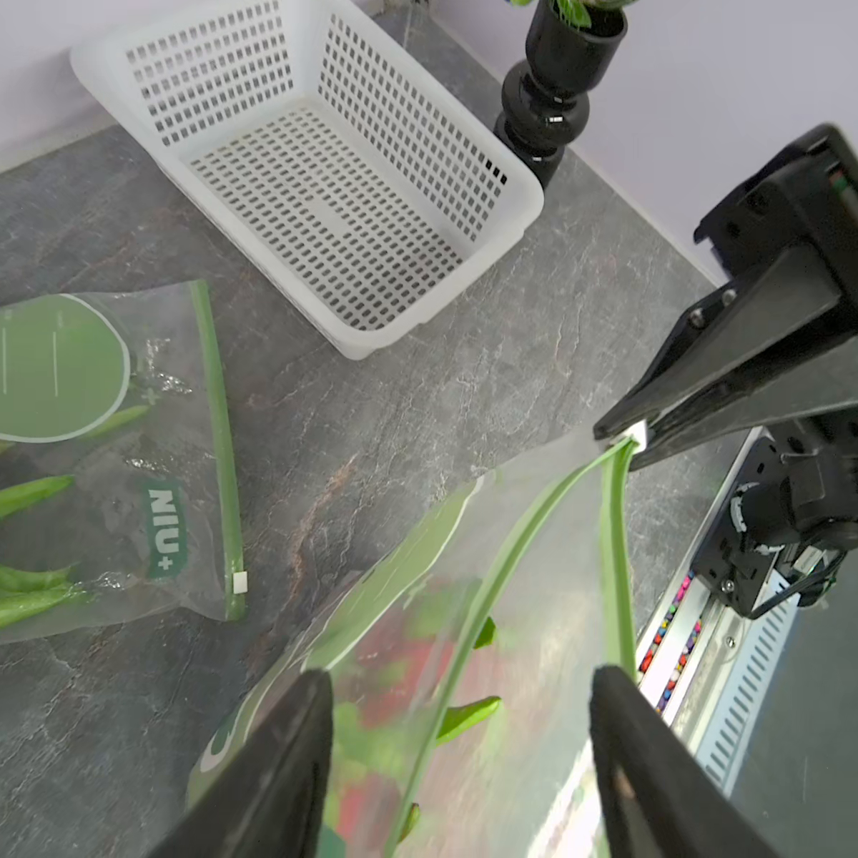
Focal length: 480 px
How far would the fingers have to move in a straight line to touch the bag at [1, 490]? roughly 13.7 inches
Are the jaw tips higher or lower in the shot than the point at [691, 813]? higher
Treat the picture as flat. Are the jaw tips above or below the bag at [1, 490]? below
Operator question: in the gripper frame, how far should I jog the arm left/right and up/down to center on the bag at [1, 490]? left by 11.1 inches, then down by 3.2 inches
